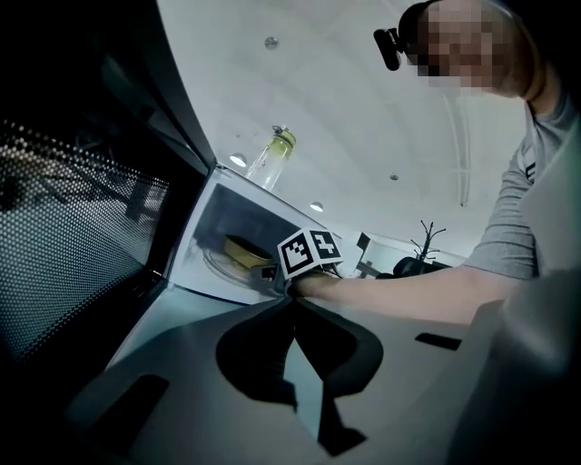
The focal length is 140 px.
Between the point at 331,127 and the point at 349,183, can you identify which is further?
the point at 349,183

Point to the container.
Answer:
(240, 252)

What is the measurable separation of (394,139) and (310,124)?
1895mm

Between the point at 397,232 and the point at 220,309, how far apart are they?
473.5 centimetres

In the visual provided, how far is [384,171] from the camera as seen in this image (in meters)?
3.003

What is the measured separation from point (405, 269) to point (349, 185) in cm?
414.6

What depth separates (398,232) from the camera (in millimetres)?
3524

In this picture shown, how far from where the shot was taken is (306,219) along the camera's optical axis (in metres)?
0.296

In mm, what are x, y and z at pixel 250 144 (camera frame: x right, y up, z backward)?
(-1386, 2898, -4083)

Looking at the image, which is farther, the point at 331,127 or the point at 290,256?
the point at 331,127

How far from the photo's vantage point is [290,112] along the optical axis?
8.417 feet

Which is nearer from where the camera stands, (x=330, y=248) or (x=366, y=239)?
(x=330, y=248)

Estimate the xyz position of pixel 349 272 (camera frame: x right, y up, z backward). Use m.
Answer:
(0.165, -0.119, -0.361)

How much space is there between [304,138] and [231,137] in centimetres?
258.9

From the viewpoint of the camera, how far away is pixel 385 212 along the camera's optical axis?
407.1 centimetres

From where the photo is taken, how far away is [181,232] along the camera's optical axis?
0.187m

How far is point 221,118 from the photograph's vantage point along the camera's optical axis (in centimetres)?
311.3

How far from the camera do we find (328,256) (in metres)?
0.204
